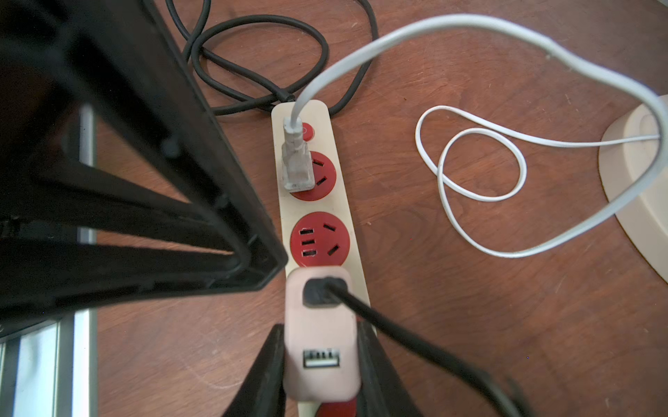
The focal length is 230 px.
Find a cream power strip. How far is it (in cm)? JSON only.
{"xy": [316, 242], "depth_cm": 14.1}
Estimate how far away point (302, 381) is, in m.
0.07
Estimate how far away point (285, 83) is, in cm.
22.3
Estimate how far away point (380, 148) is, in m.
0.20
